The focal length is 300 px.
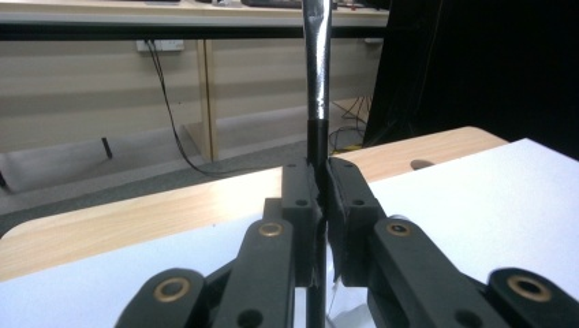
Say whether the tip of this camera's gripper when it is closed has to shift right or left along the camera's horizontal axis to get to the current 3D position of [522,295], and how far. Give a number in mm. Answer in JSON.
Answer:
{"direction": "right", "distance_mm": 32}

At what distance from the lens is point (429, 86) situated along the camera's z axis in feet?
4.61

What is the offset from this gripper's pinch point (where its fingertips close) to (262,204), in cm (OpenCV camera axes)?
(-4.4, 4.3, 25.7)

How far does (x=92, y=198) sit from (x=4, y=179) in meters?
0.43

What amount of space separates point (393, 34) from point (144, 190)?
1283mm

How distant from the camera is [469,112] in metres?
1.26

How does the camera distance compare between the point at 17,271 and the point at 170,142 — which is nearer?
the point at 17,271

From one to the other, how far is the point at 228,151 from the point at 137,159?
18.54 inches

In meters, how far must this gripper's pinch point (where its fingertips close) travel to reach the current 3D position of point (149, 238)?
0.27

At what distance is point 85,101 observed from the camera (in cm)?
111.3

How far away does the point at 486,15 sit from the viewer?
1.13 m

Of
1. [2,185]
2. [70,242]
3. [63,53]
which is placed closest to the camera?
[70,242]

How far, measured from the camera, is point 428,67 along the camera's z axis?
1.39 m

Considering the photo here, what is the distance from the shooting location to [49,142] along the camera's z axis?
3.684 feet

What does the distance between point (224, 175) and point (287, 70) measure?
623 millimetres

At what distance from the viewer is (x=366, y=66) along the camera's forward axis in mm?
1784

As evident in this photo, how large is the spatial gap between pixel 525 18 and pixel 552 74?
0.22 meters

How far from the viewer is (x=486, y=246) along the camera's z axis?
31.6 centimetres

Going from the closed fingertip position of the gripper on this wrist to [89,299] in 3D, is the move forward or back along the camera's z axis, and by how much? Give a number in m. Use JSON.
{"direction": "forward", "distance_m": 0.116}

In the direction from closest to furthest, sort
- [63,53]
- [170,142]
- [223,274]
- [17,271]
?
1. [223,274]
2. [17,271]
3. [63,53]
4. [170,142]

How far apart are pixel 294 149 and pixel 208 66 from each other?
685mm

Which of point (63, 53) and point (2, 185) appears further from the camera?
point (2, 185)

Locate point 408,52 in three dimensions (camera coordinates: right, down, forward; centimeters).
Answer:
(52.6, -49.3, 130.5)

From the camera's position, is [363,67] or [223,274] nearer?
[223,274]

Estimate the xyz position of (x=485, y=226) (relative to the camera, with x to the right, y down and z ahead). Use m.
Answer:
(0.228, 0.073, 0.344)

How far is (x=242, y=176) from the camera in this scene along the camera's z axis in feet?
1.36

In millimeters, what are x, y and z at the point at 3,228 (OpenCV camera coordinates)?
(-1080, 244, 1110)
